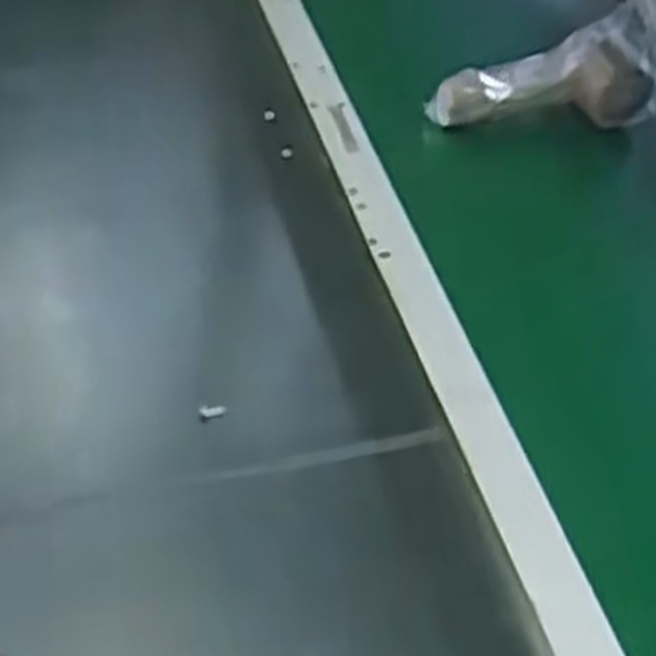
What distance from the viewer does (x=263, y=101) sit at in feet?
2.627

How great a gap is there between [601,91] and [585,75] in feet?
0.058

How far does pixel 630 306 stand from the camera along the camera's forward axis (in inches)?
36.43

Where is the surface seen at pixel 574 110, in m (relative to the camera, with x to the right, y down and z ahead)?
(0.176, -0.155, 0.805)

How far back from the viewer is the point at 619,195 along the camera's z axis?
869mm

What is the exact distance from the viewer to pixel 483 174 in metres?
0.841

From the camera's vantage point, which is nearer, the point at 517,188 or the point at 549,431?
the point at 517,188

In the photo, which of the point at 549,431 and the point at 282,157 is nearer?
the point at 282,157

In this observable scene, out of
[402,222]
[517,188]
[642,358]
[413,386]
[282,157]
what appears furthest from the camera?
[642,358]

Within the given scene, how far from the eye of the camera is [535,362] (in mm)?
955

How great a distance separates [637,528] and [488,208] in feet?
1.111

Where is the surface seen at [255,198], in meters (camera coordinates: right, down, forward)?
(-0.053, -0.094, 0.813)

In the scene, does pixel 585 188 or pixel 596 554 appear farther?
pixel 596 554

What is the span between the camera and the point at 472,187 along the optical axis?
2.780ft

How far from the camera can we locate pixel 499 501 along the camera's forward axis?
0.578 meters

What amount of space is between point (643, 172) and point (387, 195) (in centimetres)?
25.8

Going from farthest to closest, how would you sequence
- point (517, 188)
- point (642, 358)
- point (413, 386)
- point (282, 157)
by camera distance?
point (642, 358), point (517, 188), point (282, 157), point (413, 386)

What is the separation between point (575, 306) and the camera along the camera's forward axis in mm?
925

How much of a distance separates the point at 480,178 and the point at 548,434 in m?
0.252

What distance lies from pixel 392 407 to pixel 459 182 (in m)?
0.305

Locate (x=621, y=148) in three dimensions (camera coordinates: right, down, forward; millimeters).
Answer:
(218, -134, 841)

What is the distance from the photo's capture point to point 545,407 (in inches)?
37.68

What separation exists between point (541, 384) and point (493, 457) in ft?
1.235
